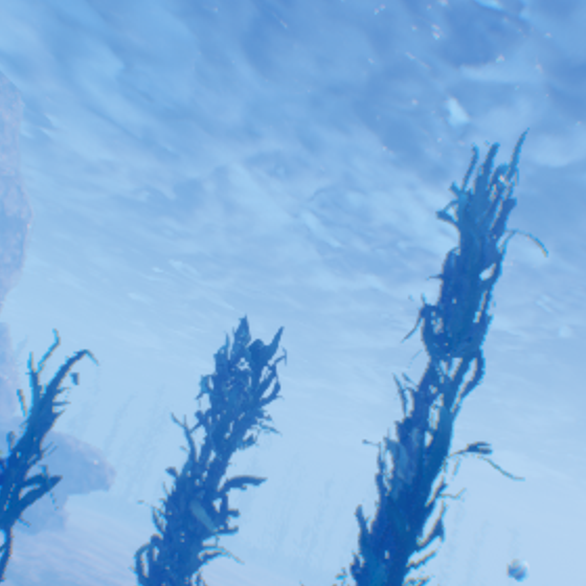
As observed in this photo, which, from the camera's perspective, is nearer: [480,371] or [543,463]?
[480,371]

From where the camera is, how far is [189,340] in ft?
162

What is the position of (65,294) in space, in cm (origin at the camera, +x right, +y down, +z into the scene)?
(-1678, 26, 4891)

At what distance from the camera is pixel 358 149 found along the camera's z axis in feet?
61.1

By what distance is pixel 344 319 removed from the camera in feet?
107

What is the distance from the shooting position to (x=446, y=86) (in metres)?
15.2

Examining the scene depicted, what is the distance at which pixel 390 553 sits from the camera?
7.18 m

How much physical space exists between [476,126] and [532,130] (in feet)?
4.13

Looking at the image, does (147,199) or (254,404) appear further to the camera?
(147,199)

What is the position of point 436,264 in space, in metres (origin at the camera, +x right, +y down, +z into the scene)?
(4.94, -0.87, 23.58)

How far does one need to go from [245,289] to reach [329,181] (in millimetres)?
13633

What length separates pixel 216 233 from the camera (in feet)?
91.1

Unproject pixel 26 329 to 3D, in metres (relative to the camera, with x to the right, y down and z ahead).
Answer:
(-29.93, 4.35, 73.83)

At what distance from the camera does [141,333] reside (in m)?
53.4

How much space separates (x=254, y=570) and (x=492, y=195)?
2967 centimetres

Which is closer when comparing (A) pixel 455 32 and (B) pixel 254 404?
(B) pixel 254 404

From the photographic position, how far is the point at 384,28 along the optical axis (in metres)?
14.2

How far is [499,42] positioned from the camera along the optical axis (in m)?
13.6

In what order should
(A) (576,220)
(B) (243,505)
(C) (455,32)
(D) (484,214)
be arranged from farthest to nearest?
(B) (243,505)
(A) (576,220)
(C) (455,32)
(D) (484,214)

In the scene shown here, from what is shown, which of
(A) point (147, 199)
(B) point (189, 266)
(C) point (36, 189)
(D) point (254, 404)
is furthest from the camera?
(B) point (189, 266)

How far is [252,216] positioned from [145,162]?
4.25 meters

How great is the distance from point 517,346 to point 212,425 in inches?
876

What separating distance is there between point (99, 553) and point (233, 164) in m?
12.9
